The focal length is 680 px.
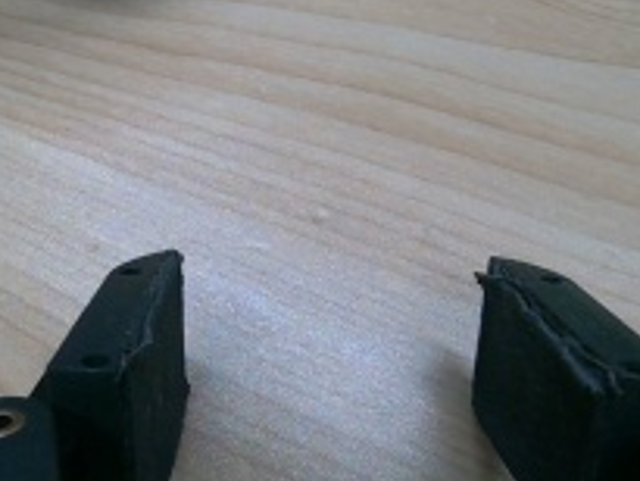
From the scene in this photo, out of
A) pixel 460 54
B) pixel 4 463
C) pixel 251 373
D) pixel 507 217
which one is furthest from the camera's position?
pixel 460 54

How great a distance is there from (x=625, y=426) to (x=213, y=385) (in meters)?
0.061

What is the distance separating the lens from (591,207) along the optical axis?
0.430 ft

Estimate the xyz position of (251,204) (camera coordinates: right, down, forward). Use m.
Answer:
(-0.013, -0.006, 0.126)

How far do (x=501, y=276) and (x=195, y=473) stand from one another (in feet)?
0.172

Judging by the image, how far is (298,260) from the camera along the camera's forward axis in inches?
4.73

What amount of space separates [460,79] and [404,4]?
2.6 centimetres

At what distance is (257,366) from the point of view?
109mm

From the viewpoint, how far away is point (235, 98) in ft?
0.462

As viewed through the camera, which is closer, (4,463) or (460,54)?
(4,463)

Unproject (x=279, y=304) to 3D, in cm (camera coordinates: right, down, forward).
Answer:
(-0.7, 1.1, 11.5)

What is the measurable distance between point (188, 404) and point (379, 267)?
41 mm

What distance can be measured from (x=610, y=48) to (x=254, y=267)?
0.096 metres

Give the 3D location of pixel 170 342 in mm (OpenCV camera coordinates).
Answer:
(-19, 13, 85)

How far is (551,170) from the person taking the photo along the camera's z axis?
13.6 cm

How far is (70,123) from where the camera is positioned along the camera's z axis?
13.4 centimetres

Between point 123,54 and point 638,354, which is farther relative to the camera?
point 123,54

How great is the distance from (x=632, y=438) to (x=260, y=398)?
5.6cm

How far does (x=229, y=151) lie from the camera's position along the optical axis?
0.436 ft

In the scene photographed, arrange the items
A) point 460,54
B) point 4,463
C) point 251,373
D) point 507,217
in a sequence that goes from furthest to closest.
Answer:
point 460,54 → point 507,217 → point 251,373 → point 4,463

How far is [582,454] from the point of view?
68mm

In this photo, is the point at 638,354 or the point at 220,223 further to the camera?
the point at 220,223

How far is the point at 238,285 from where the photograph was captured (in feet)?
0.383
